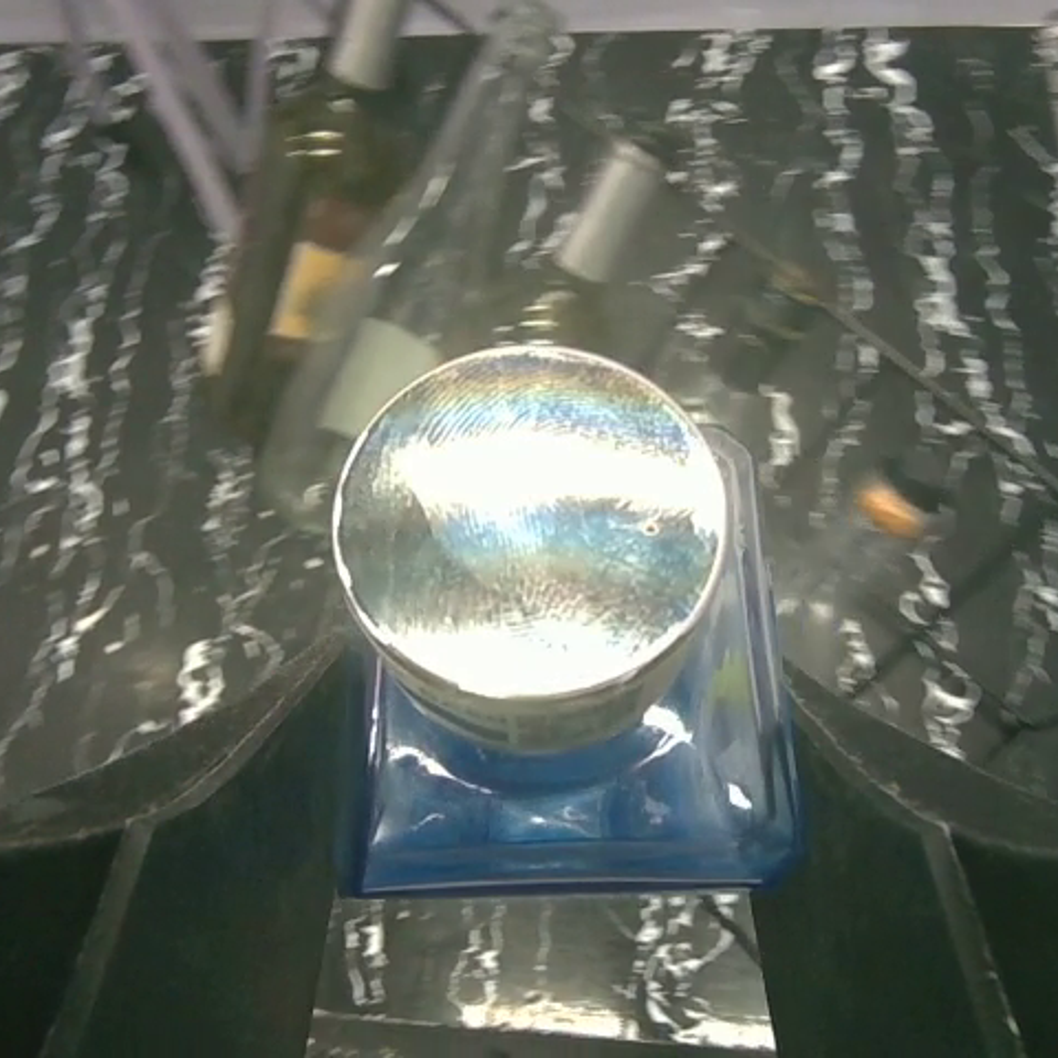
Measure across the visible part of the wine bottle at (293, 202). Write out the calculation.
Physical size ~ 6.4 cm
Edge pixels: (251, 179), (357, 237)
Apparent size = sqrt((357 - 251)**2 + (237 - 179)**2) = 121 px
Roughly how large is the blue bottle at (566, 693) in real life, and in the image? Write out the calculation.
Physical size ~ 7.1 cm
Edge pixels: (553, 347), (574, 889)
Apparent size = sqrt((574 - 553)**2 + (889 - 347)**2) = 542 px
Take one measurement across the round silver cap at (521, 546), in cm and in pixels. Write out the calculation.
Physical size ~ 4.9 cm
Edge pixels: (436, 717), (614, 363)
Apparent size = sqrt((614 - 436)**2 + (717 - 363)**2) = 396 px
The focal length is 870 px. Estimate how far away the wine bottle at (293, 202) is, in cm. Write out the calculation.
Distance from the camera = focal length * physical size / apparent size = 870 * 6.4 / 121 = 46.0 cm
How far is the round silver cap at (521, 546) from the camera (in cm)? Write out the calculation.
Distance from the camera = focal length * physical size / apparent size = 870 * 4.9 / 396 = 10.8 cm
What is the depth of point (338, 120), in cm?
43.6
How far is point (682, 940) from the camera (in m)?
0.468
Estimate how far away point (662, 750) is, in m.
0.118
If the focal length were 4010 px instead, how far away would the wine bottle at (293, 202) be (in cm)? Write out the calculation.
Distance from the camera = focal length * physical size / apparent size = 4010 * 6.4 / 121 = 212.1 cm
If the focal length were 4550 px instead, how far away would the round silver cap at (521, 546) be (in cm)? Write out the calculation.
Distance from the camera = focal length * physical size / apparent size = 4550 * 4.9 / 396 = 56.3 cm
